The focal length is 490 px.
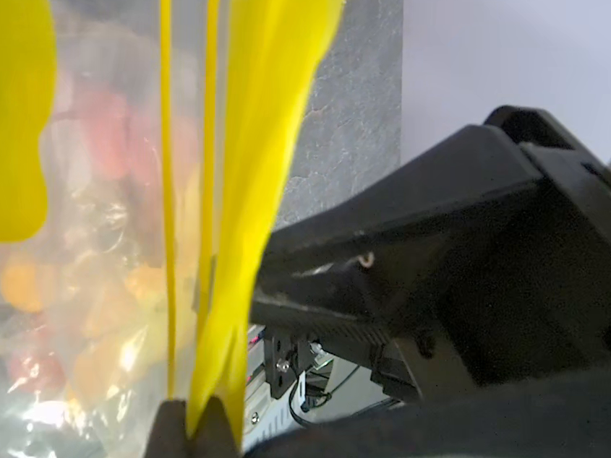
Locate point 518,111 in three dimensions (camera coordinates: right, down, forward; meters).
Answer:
(0.057, -0.032, 0.155)

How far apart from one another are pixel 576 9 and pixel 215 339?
68.1cm

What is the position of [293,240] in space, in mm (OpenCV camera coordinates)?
(-4, 2, 116)

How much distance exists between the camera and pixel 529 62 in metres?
0.666

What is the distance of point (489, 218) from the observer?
12.1 centimetres

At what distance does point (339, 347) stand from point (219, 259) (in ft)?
0.216

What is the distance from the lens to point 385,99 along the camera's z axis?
648 mm

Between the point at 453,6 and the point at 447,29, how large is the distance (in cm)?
2.8

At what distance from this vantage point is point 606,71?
0.645 meters

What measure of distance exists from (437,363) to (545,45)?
623 millimetres

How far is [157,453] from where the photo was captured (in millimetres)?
80

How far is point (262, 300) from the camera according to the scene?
4.77 inches

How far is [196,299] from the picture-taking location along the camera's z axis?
94 mm

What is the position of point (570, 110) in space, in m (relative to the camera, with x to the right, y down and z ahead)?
(0.301, -0.139, 0.669)

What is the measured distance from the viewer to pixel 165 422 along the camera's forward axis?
3.41 inches

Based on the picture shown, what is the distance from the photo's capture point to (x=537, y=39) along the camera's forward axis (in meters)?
0.655
